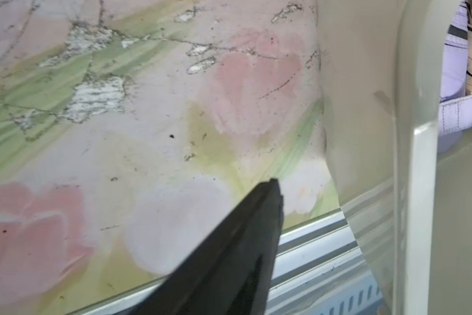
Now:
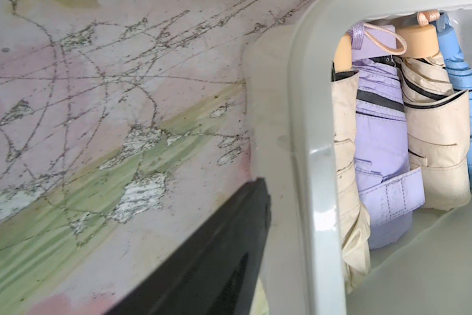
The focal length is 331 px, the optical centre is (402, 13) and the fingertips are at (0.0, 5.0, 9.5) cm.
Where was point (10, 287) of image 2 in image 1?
out of view
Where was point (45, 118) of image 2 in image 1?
out of view
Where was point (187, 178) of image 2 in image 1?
[151, 84]
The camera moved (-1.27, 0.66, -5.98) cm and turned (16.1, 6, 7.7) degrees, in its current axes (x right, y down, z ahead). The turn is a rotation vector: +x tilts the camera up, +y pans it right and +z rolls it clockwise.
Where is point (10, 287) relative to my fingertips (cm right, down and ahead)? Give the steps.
Same point in image 1: out of view, so can't triangulate
Depth ≈ 16.1 cm
Right of the camera ≈ -19.2 cm
Down from the camera ≈ 12.6 cm
From the fingertips = (right, down, depth) - fingertips = (-19.2, 12.6, 16.1) - (0.0, 5.0, 9.5) = (-19.2, 7.6, 6.6) cm
Would closing now pinch that exact spot? no
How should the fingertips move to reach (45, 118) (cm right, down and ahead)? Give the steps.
Same point in image 1: out of view, so can't triangulate
Depth ≈ 17.0 cm
Right of the camera ≈ -18.4 cm
Down from the camera ≈ 5.1 cm
From the fingertips = (right, down, depth) - fingertips = (-18.4, 5.1, 17.0) - (0.0, 5.0, 9.5) = (-18.4, 0.1, 7.5) cm
Would closing now pinch that exact spot? no
